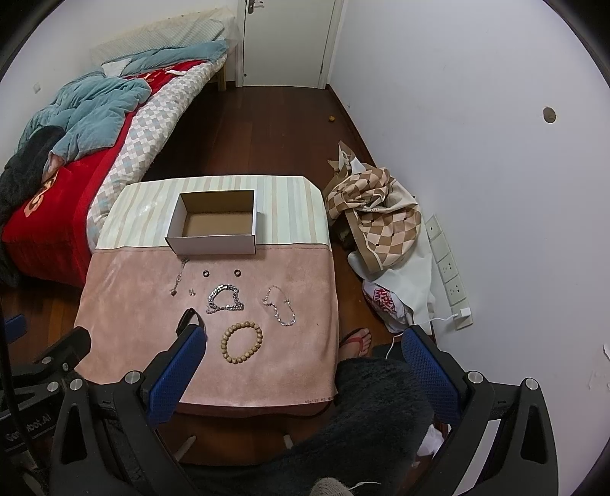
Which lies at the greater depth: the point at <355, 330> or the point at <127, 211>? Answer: point at <355, 330>
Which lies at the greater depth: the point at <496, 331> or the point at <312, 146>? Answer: point at <312, 146>
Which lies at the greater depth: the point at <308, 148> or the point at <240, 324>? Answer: point at <308, 148>
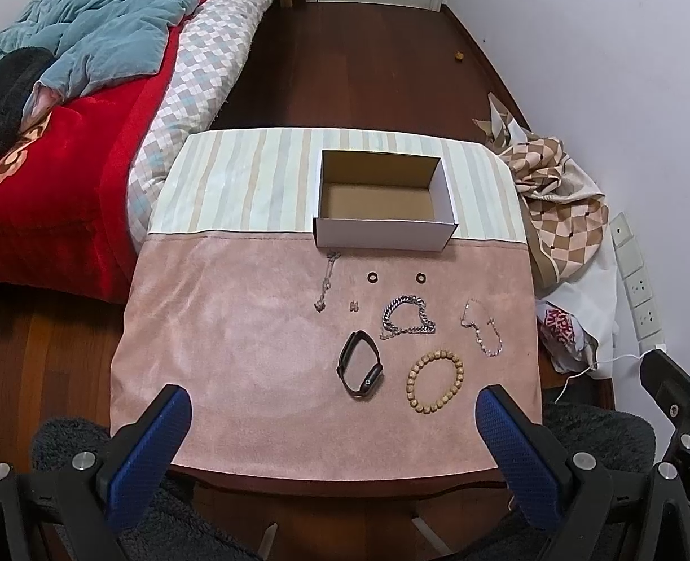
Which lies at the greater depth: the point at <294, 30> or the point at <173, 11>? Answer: point at <294, 30>
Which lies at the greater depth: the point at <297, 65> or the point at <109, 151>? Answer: point at <297, 65>
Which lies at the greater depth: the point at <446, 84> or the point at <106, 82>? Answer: point at <446, 84>
